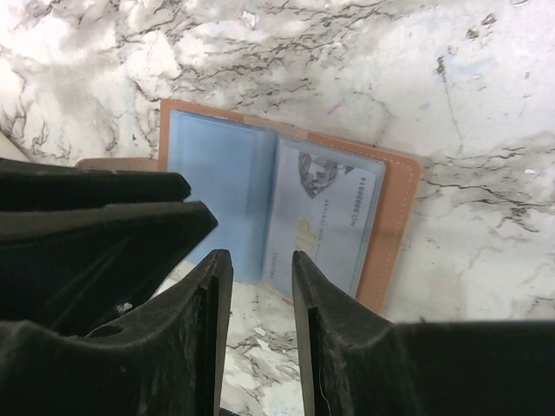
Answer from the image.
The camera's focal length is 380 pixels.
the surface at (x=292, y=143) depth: 199 millimetres
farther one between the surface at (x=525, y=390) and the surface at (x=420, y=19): the surface at (x=420, y=19)
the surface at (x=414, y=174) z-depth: 180 millimetres
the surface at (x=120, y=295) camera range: 146 millimetres
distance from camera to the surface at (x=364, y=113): 183 millimetres
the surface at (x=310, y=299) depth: 92 millimetres
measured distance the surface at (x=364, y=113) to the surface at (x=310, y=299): 119 millimetres
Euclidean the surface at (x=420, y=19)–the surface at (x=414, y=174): 68 millimetres
